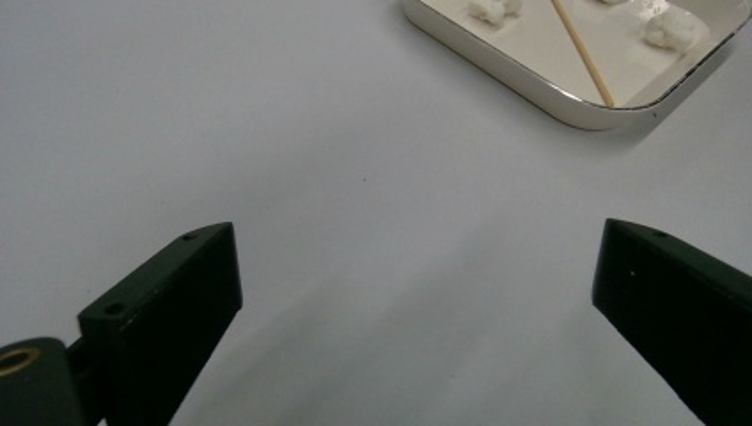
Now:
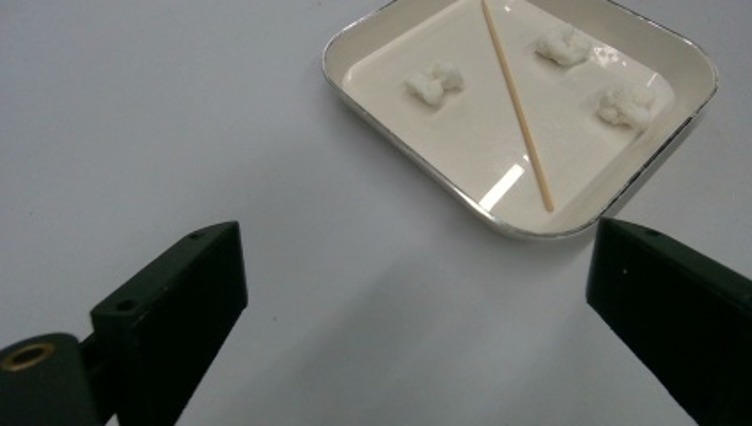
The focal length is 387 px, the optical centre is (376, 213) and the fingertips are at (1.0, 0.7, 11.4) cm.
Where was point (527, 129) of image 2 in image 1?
[582, 47]
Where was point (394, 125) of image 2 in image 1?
[467, 27]
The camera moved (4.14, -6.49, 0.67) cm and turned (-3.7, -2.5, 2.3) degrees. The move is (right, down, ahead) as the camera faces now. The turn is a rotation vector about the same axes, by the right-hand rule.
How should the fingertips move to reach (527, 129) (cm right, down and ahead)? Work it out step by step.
Same point in image 1: (582, 47)
Lens distortion: small
Without the rotation = (582, 47) rotated by (3.7, 2.5, -2.3) degrees = (603, 3)
Parallax in y = 3 - 129 = -126 px
Pixels from centre = 3 - 213 = -210 px
Depth = (focal length * move down - pixels from centre * move ahead) / parallax = (387 * (-6.49) - (-210) * 0.67) / (-126) = (-2511.63 - (-140.7)) / (-126) = -2370.93 / (-126) = 18.8 cm
Right of the camera = (x - centre x) * depth / focal length = (527 - 376) * 18.8 / 387 = 7.3 cm
Down from the camera = (y - centre y) * depth / focal length = (129 - 213) * 18.8 / 387 = -4.1 cm
Offset = (right, down, depth) - fingertips = (7.3, -4.1, 18.8) - (1.0, 0.7, 11.4) = (6.3, -4.8, 7.4) cm
If I closed now, would that point be between the fingertips? no
